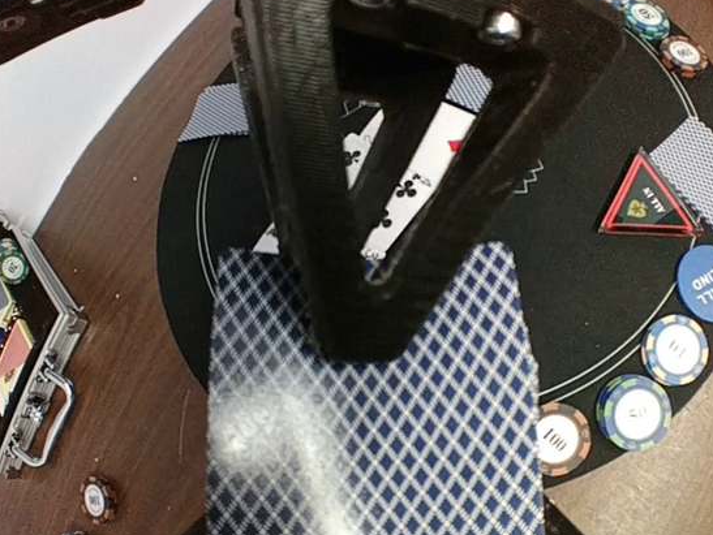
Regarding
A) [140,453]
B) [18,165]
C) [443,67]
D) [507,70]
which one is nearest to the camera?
[507,70]

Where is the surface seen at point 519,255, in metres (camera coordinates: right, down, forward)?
(0.097, -0.007, 0.249)

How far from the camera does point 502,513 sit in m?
0.07

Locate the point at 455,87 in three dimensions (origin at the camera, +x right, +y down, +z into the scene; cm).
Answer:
(7.3, -13.5, 30.5)

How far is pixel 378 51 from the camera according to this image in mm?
117

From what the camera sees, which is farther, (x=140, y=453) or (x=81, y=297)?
(x=81, y=297)

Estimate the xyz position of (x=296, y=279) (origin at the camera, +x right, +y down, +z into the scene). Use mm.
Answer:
(-12, 2, 86)

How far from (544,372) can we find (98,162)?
1.601 feet

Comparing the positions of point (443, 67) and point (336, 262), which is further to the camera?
point (443, 67)

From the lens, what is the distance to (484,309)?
0.276 ft

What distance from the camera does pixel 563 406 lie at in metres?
0.21

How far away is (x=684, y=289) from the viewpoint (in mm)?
206

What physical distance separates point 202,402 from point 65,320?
0.529 feet

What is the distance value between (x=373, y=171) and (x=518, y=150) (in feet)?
0.20

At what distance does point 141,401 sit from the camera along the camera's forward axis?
1.002 feet

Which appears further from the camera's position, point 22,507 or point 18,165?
point 18,165

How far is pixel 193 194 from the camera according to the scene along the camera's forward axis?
0.35 m

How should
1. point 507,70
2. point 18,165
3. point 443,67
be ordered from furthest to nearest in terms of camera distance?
point 18,165 > point 443,67 > point 507,70

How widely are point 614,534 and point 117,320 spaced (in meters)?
0.40

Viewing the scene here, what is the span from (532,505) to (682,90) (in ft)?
1.08

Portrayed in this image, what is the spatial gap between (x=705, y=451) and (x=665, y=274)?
108mm

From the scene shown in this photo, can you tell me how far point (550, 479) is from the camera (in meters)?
0.20

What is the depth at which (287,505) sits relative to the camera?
0.226ft
